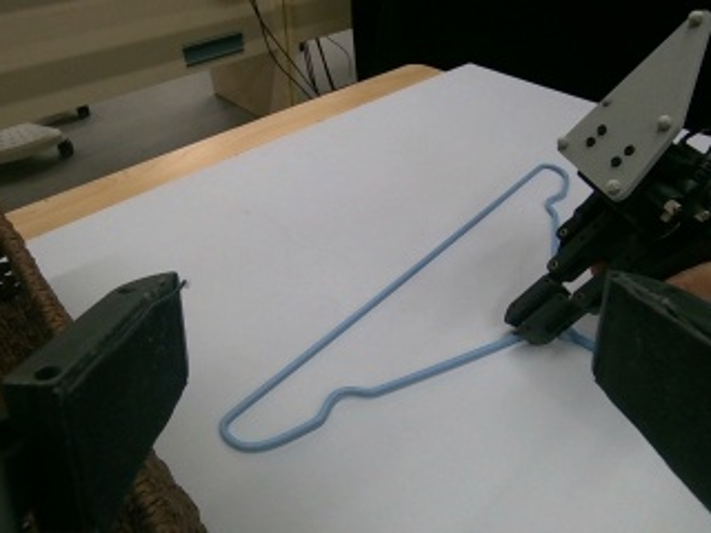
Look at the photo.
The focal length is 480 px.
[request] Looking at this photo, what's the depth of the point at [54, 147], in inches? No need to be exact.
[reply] 68 in
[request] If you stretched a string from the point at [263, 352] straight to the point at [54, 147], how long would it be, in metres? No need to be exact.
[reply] 1.82 m
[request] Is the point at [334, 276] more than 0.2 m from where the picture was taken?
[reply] yes
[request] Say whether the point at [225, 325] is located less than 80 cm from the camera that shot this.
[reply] yes
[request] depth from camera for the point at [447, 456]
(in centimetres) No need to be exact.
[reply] 26 cm
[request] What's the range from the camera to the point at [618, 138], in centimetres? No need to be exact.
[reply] 24 cm
